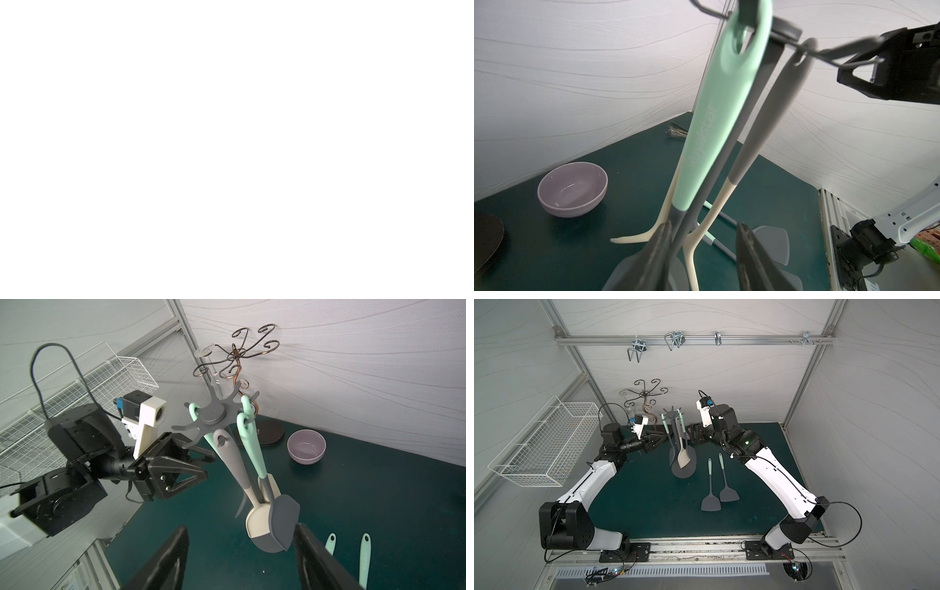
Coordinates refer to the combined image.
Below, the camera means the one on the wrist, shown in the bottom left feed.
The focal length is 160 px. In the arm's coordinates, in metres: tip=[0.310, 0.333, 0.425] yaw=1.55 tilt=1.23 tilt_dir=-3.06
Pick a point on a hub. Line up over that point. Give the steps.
Hub: at (212, 416)
Spot straight below the gripper: (287, 587)
Gap right in the image: about -0.042 m
Gap up in the image: about 0.135 m
Image right, in the arm's axes = (cos(yaw), sin(yaw)) = (cos(1.55), sin(1.55)) = (0.021, 1.000)
Image up, in the arm's axes = (-sin(yaw), cos(yaw)) = (-1.000, 0.021)
Move = gap right * image right + gap up * image up = -0.042 * (0.021, 1.000) + 0.135 * (-1.000, 0.021) = (-0.136, -0.039) m
Goal = tip + move = (0.310, 0.333) + (-0.136, -0.039) = (0.174, 0.294) m
Distance to move = sqrt((-0.136)^2 + (-0.039)^2) = 0.141 m
Lined up to begin with (within 0.02 m)? 0.141 >= 0.02, so no
